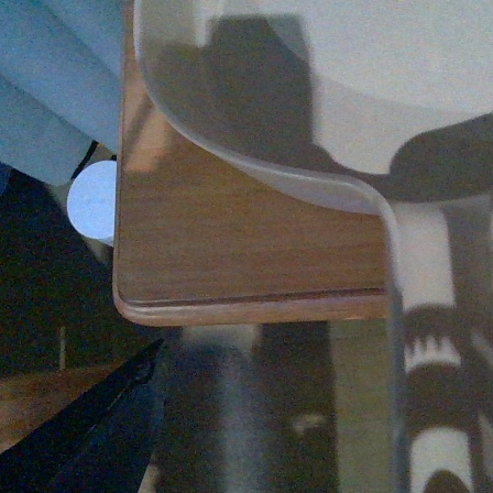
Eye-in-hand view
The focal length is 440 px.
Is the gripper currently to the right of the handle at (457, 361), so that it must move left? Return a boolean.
false

